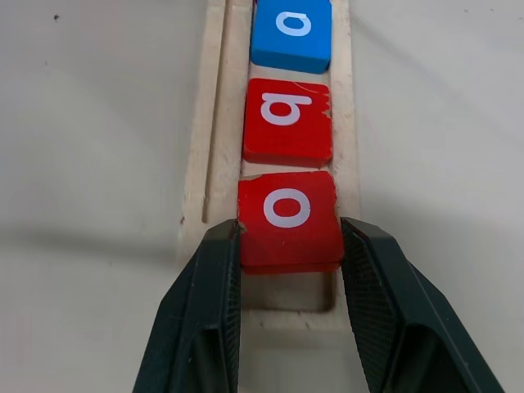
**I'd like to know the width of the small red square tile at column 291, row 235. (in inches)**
1.1 in

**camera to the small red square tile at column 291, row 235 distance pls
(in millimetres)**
91 mm

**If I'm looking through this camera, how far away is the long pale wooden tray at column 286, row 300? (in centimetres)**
10.3 cm

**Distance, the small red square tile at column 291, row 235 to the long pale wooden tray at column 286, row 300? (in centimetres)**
2.6 cm

